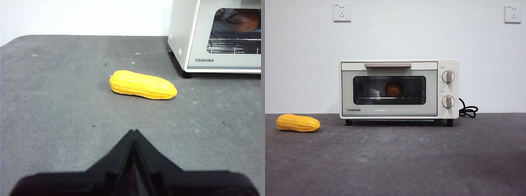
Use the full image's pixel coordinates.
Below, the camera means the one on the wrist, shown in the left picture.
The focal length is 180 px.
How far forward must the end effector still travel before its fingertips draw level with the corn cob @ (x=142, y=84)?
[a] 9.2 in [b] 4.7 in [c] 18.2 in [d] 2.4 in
[a] 9.2 in
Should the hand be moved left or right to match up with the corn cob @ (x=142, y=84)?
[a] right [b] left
[a] right
